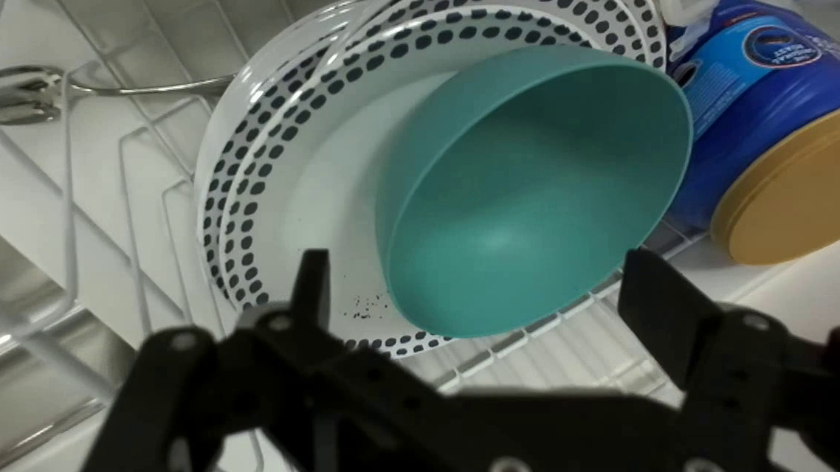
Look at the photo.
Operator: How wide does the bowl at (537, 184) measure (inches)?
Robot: 6.4 inches
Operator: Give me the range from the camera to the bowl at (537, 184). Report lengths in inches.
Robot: 13.1 inches
